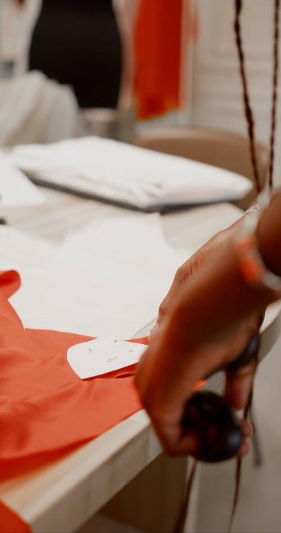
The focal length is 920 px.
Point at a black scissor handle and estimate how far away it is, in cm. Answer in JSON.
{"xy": [217, 416], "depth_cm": 62.5}
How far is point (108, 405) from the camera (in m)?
0.877
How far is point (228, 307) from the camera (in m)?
0.582
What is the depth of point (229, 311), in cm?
58.2
